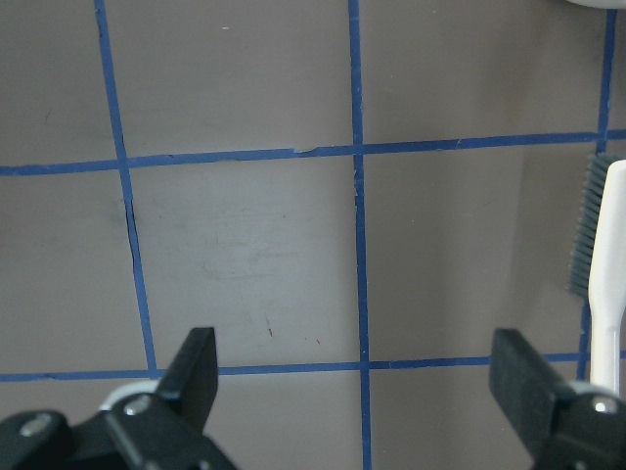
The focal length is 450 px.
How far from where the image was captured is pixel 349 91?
1.444 feet

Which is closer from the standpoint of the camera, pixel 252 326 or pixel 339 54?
pixel 339 54

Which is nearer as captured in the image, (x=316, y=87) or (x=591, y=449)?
(x=591, y=449)

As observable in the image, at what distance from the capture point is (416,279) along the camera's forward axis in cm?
47.2

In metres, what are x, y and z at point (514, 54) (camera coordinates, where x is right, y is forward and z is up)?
(0.191, 0.436, 0.173)

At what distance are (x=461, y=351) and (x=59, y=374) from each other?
1.439ft

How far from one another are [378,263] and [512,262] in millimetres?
138

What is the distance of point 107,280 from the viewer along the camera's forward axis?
18.88 inches

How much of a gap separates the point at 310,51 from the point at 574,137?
0.896 ft

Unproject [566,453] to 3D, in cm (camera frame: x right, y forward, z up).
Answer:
(4.9, 8.9, -4.3)

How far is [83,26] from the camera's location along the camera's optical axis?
432mm

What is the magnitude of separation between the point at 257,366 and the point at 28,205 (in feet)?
0.96

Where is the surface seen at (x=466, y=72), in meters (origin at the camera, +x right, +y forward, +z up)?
(0.144, 0.438, 0.156)

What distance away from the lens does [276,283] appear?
476 millimetres

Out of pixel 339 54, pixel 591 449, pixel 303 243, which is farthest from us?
pixel 303 243

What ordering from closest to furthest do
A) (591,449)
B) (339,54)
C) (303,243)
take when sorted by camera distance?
(591,449)
(339,54)
(303,243)

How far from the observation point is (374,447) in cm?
50.1

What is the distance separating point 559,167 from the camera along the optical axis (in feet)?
1.48

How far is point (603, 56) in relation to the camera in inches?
17.12

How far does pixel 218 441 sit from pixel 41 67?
429mm

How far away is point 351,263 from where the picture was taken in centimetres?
47.1

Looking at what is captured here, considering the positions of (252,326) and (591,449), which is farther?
(252,326)

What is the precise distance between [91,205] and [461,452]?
1.567 feet
